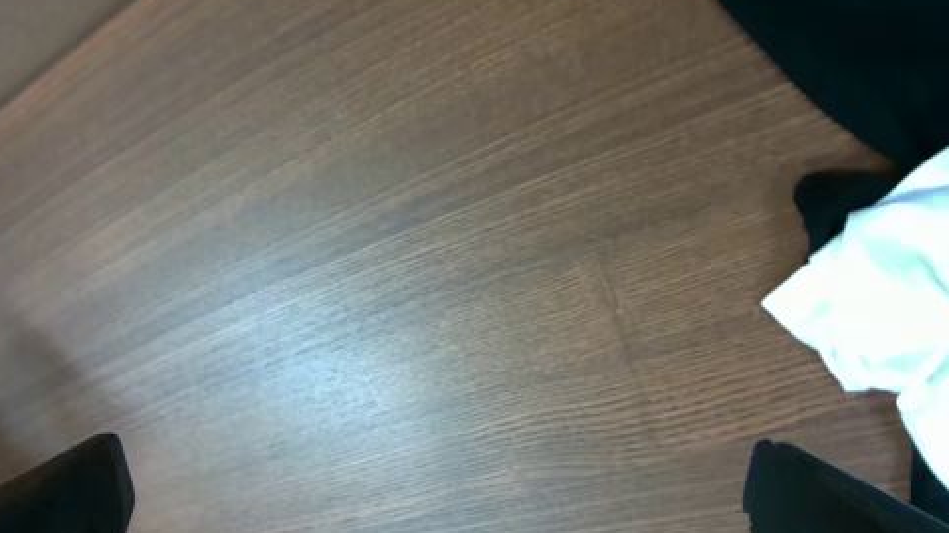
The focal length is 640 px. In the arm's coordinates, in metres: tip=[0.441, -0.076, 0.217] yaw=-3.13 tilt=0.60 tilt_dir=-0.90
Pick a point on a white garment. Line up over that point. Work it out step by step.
White garment: pixel (936, 304)
Where the gripper would land: (640, 325)
Offset right in the image ≈ 0.110 m
Offset up in the image ≈ 0.016 m
Image right, in the arm's axes = (cos(yaw), sin(yaw)) = (cos(-3.13), sin(-3.13)) = (-1.000, -0.012)
Image up, in the arm's axes = (-sin(yaw), cos(yaw)) = (0.012, -1.000)
Move = offset right × image right + offset up × image up = 0.110 × (-1.000, -0.012) + 0.016 × (0.012, -1.000) = (-0.110, -0.017) m
Target = tip + move = (0.441, -0.076) + (-0.110, -0.017) = (0.331, -0.093) m
Length of the move = √((-0.110)² + (-0.017)²) = 0.111 m
Lined up already (within 0.02 m)? 0.111 ≥ 0.02, so no
